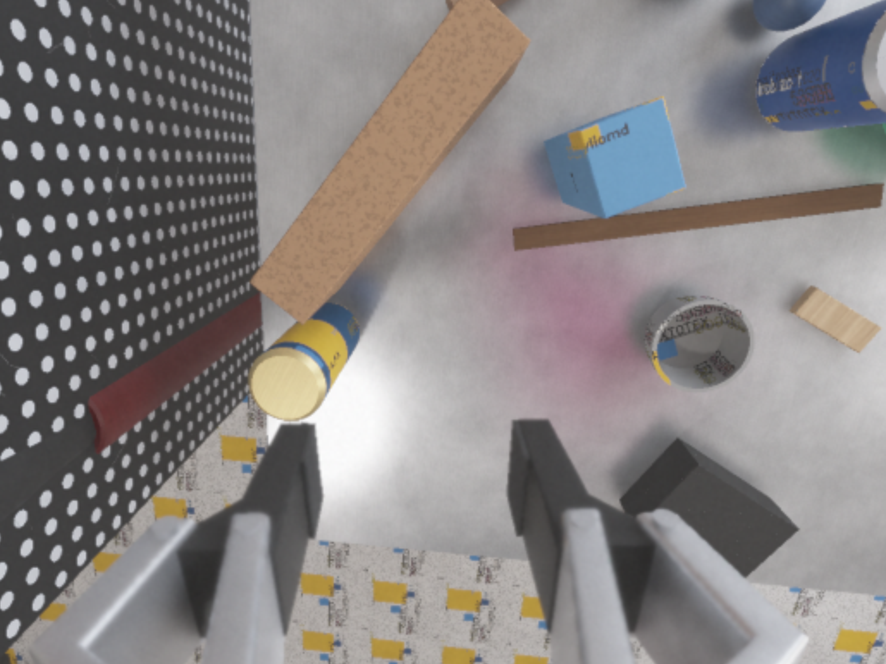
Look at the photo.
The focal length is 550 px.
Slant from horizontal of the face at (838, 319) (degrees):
0
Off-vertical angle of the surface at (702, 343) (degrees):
90
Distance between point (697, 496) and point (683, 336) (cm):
13
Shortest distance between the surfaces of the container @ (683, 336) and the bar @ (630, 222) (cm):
5
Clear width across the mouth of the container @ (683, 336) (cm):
7
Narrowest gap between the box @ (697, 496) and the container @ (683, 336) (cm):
6
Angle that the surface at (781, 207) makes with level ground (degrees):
0
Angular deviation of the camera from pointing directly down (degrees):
17
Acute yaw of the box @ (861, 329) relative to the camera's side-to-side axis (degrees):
30
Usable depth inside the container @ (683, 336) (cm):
3
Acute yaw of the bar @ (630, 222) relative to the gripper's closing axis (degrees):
7
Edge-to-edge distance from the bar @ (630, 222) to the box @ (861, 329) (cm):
6
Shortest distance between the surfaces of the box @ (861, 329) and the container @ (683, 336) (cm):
4
